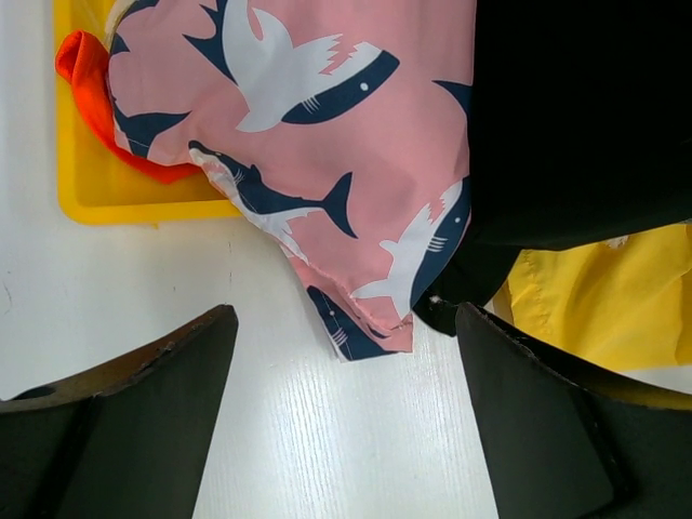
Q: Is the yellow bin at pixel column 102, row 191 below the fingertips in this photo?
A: no
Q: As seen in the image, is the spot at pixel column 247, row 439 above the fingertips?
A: no
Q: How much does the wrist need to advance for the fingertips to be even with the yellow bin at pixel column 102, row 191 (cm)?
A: approximately 15.9 cm
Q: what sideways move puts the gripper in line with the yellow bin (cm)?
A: 18.3 cm left
